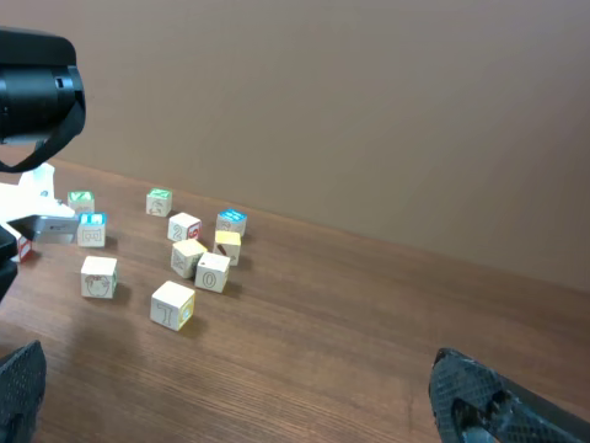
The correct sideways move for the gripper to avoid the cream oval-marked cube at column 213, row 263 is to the right.
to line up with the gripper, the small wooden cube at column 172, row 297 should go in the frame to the right.
